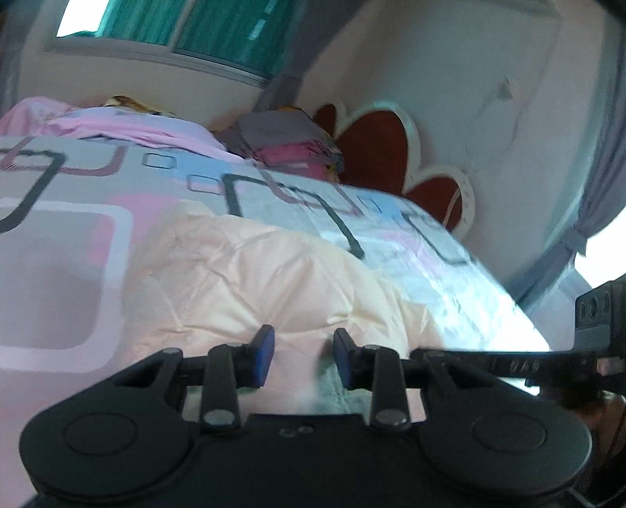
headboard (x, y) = <376, 152>
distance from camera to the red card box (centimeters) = Not in this picture
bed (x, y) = <71, 250>
